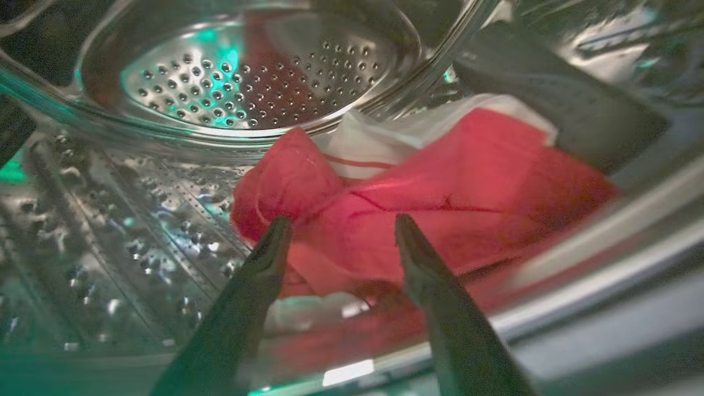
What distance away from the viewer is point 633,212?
9.5cm

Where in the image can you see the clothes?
(467,209)

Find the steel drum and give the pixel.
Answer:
[110,247]

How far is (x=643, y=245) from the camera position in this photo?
8.8 cm
